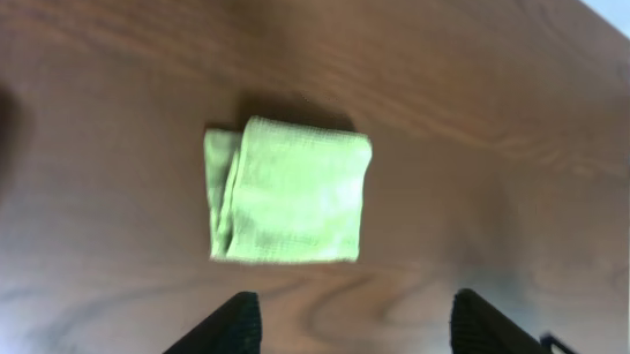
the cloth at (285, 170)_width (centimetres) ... 13.9
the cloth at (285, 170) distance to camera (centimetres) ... 31.8
